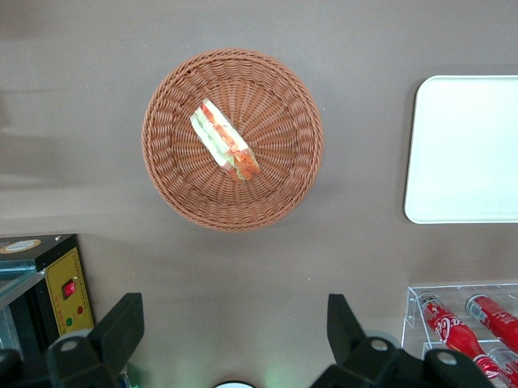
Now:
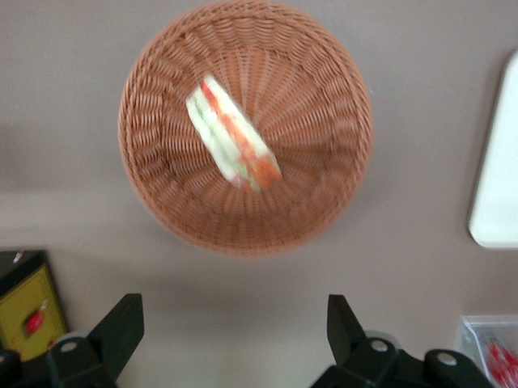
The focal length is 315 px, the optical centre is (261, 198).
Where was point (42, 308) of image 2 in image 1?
[75, 278]
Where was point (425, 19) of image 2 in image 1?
[357, 59]
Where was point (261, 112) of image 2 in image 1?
[244, 124]
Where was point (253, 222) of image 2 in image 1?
[240, 206]
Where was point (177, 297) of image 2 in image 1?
[181, 271]
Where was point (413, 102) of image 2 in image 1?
[354, 115]
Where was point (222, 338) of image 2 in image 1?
[217, 306]
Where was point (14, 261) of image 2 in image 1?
[56, 240]
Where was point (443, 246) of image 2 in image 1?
[387, 225]
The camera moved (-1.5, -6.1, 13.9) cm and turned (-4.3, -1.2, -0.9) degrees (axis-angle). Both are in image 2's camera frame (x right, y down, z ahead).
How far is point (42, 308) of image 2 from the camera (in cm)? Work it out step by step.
Same point in image 1: (75, 278)
Lens distortion: small
Without the rotation = (75, 278) rotated by (4.3, 1.2, 0.9) degrees = (86, 250)
Disparity in y = 250 − 308 = -58 px
Pixels from centre = 250 − 198 = 52 px
Depth = (focal length × move down − pixels from centre × move ahead) ÷ disparity = (315 × (-6.1) − 52 × 13.9) ÷ (-58) = (-1921.5 − 722.8) ÷ (-58) = -2644.3 ÷ (-58) = 45.6 cm
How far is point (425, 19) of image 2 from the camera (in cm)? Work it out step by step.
Same point in image 1: (357, 59)
Lens distortion: small
Without the rotation = (357, 59) rotated by (4.3, 1.2, 0.9) degrees = (370, 30)
Disparity in x = 370 − 425 = -55 px
Pixels from centre = 370 − 261 = 109 px
Depth = (focal length × move right − pixels from centre × move ahead) ÷ disparity = (315 × (-1.5) − 109 × 13.9) ÷ (-55) = (-472.5 − 1515.1) ÷ (-55) = -1987.6 ÷ (-55) = 36.1 cm
